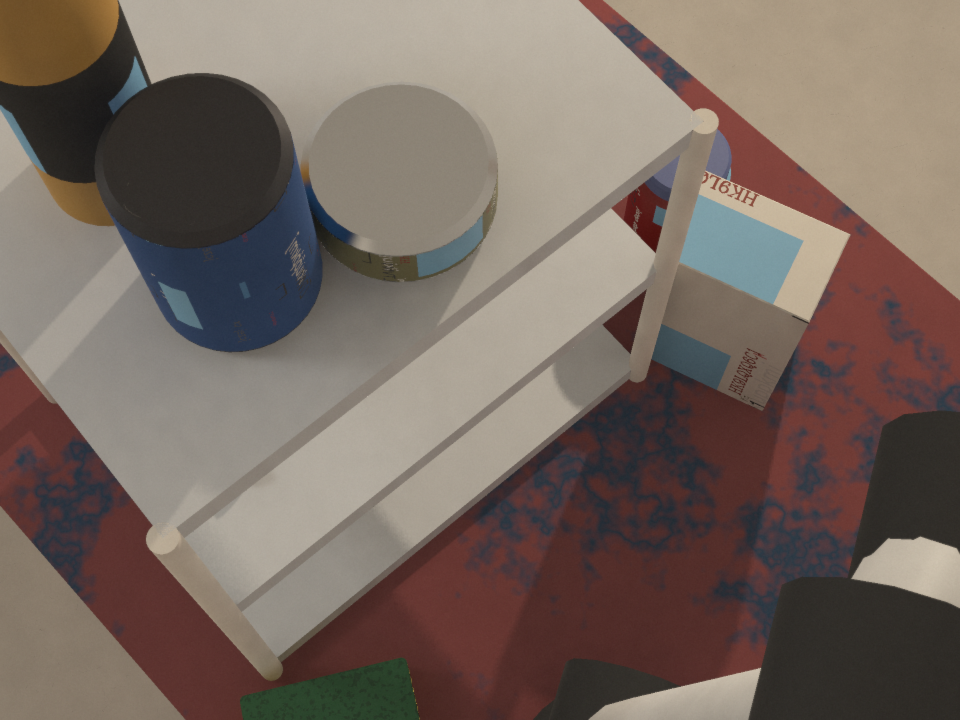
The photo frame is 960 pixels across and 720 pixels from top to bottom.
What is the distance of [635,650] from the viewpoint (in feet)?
2.931

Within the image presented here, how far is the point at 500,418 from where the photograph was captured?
932 mm

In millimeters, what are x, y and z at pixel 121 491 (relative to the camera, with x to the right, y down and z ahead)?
(-232, 85, 933)

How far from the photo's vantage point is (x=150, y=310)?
0.629 m

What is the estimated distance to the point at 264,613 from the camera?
2.907ft

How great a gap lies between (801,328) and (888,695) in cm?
38.3

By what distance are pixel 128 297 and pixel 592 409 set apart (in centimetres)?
39.9

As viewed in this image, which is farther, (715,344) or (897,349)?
(897,349)

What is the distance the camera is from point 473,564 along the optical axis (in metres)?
0.914

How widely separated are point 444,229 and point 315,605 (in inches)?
14.24

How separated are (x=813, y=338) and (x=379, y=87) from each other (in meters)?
0.446

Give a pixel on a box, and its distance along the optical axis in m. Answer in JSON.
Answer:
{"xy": [744, 290], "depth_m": 0.818}

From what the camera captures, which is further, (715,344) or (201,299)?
(715,344)

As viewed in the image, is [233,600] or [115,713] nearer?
[233,600]

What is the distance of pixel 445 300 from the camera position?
63.0 cm

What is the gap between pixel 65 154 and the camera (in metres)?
0.584

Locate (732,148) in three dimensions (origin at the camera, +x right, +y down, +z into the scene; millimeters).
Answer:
(180, -150, 1024)

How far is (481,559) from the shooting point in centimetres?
91.5
